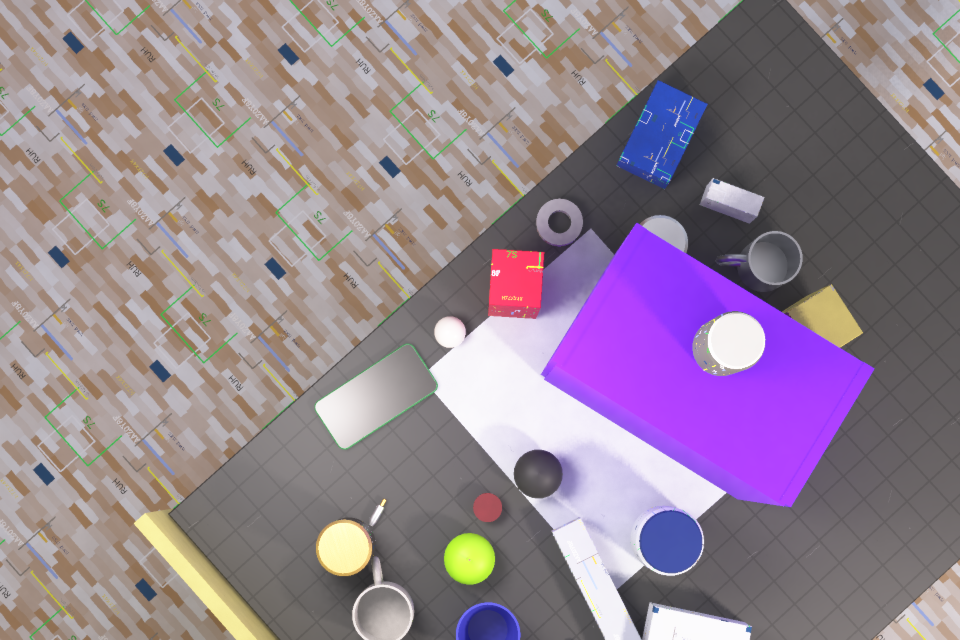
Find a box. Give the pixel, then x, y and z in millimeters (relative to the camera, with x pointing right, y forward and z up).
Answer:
(731, 201), at (338, 2760, 159)

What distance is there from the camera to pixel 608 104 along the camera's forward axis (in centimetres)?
378.4

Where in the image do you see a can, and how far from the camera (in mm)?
[345, 546], 2698 mm

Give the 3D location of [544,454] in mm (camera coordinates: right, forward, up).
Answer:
(87, 2764, -181)

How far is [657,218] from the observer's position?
2.73 metres

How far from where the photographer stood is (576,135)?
378.0 cm

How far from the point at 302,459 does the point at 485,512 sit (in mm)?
262

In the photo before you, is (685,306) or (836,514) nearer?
(685,306)

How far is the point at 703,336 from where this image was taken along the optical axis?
7.511 feet

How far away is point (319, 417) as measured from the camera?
281.2cm

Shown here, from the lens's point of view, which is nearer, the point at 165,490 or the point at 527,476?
the point at 527,476

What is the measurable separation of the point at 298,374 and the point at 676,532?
4.025 ft

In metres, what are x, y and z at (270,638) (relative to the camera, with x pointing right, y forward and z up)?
(-0.283, 2.775, -0.430)

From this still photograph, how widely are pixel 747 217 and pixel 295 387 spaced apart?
3.974 feet

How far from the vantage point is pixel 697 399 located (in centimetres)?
240.1

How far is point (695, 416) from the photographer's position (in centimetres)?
240.0

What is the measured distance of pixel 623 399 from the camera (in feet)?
7.88

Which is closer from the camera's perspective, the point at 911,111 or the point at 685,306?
the point at 685,306

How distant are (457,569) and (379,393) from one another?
10.42 inches
